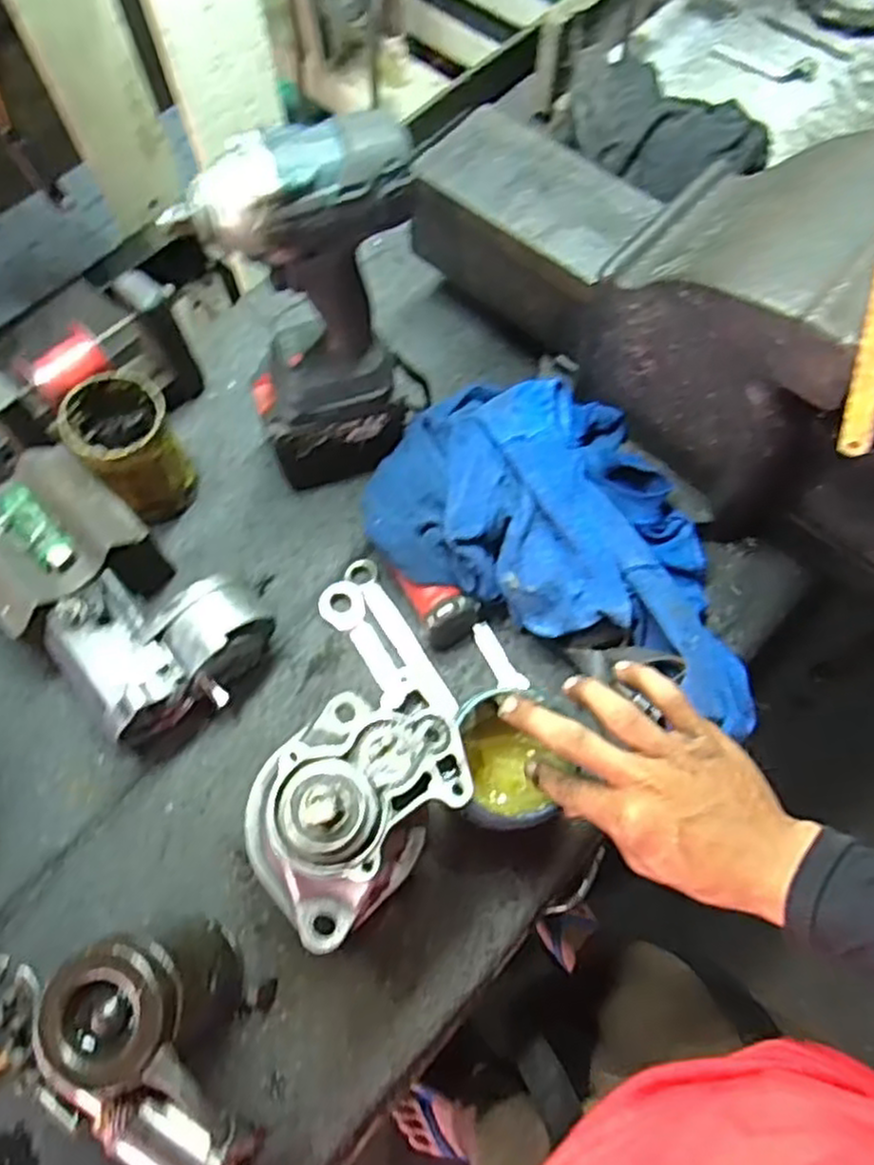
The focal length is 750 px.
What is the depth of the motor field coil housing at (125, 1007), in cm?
47.0
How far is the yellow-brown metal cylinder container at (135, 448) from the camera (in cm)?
61.0
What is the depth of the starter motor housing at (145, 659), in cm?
56.7
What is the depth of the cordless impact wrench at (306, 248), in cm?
54.6
